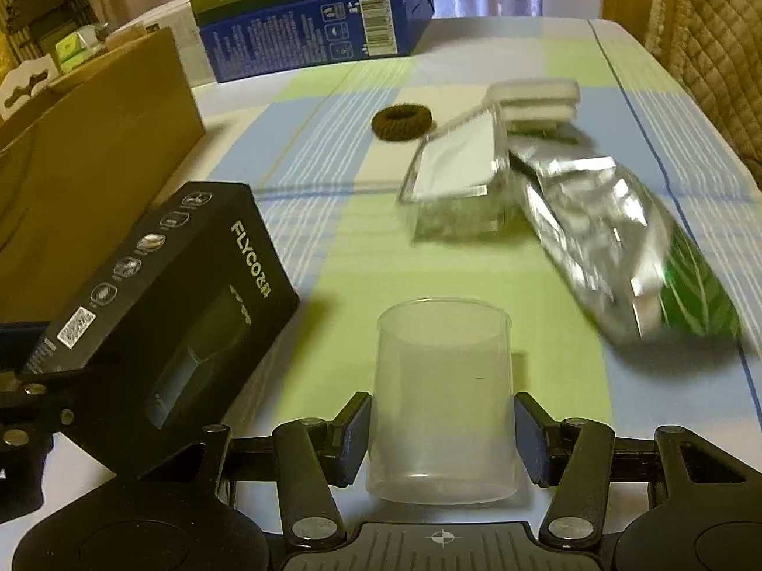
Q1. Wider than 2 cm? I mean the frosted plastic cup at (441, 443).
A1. yep

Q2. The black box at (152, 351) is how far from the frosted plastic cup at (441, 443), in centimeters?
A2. About 11.2 cm apart.

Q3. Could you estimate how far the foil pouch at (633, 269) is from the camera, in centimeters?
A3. I'd estimate 18.0 cm.

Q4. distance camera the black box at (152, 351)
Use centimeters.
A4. It's 13.7 cm away.

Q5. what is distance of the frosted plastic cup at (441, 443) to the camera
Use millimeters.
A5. Around 119 mm.

